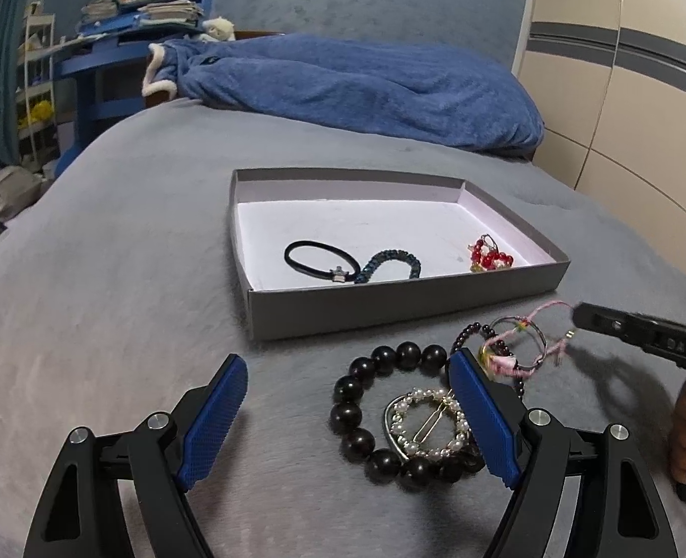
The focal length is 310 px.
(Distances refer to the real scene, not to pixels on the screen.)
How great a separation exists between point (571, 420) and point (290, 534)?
17.4 centimetres

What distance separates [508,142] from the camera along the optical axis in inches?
34.51

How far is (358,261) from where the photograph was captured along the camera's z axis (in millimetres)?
245

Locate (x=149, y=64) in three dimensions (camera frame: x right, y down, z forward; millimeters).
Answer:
(-581, -633, 620)

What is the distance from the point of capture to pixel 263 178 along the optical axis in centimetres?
29.3

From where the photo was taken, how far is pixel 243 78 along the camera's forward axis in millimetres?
767

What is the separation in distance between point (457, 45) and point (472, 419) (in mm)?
2084

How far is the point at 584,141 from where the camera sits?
1.132 m

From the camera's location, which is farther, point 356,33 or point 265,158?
point 356,33

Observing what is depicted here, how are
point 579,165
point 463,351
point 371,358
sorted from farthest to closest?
point 579,165, point 371,358, point 463,351

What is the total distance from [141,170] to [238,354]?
33.3 centimetres

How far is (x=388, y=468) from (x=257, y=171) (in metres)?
0.275

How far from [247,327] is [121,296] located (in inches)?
3.69

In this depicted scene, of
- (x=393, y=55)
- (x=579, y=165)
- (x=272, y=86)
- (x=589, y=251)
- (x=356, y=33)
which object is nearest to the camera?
(x=589, y=251)

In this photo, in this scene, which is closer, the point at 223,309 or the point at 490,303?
the point at 223,309

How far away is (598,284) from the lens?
0.302 meters

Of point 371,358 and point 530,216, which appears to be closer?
point 371,358

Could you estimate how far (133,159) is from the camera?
0.356 meters

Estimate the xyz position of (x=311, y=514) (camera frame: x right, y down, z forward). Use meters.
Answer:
(-0.013, 0.093, 0.097)

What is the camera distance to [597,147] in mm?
1056

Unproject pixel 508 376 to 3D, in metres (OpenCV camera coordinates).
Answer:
(0.104, 0.062, 0.168)

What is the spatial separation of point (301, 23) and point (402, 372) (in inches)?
71.13

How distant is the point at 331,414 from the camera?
13.3 cm
